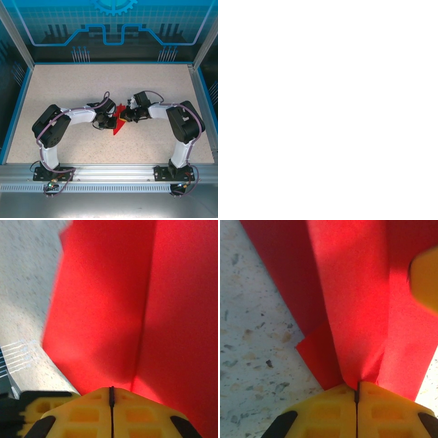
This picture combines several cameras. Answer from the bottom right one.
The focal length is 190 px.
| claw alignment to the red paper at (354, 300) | left by 0.0 inches, up by 1.9 inches |
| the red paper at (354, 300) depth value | 2.8 inches |
